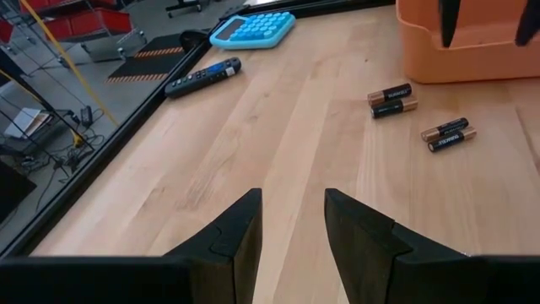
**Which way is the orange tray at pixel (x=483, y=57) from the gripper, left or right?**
right

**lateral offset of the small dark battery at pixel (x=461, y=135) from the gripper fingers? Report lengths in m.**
0.167 meters to the right

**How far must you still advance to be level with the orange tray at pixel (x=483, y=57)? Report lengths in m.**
0.203 meters

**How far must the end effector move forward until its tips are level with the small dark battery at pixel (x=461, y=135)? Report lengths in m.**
0.149 meters

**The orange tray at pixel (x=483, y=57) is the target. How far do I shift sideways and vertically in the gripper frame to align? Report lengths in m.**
0.209 meters to the right and 0.054 meters up

